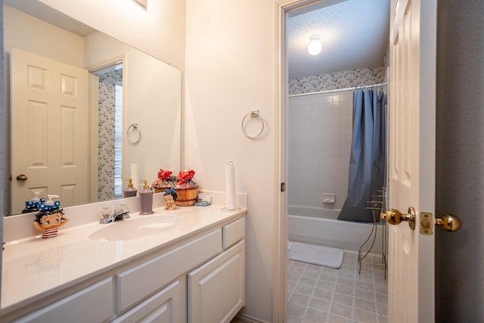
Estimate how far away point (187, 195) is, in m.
1.59
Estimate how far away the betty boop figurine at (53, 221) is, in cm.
94.8
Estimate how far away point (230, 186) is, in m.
1.47
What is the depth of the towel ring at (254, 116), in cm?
152.8
